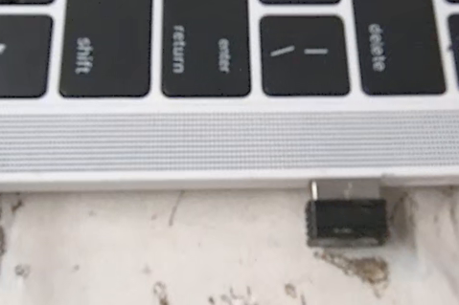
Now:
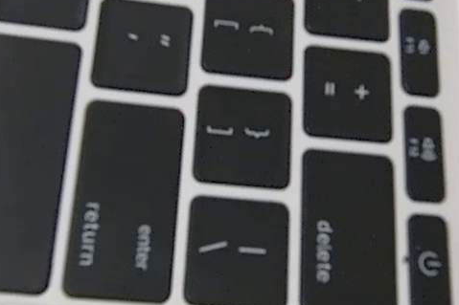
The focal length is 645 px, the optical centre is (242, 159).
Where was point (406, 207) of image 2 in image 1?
[444, 9]
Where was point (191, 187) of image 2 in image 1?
[258, 9]
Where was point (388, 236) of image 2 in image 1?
[431, 32]
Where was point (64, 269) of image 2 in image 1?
[161, 76]
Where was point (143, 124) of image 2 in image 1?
out of view
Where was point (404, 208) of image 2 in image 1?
[443, 10]
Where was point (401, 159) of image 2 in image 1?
out of view
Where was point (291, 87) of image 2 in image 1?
out of view
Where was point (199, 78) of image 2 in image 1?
out of view
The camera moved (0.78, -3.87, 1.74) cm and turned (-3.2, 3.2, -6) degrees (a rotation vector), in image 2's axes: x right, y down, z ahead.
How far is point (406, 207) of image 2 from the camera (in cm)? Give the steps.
Same point in image 1: (444, 9)
Lens distortion: small, but non-square pixels can throw off triangulation
Depth ~ 11.1 cm
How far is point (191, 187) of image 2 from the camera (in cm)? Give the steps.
Same point in image 1: (258, 9)
Lens distortion: small, but non-square pixels can throw off triangulation
Depth ~ 10.7 cm
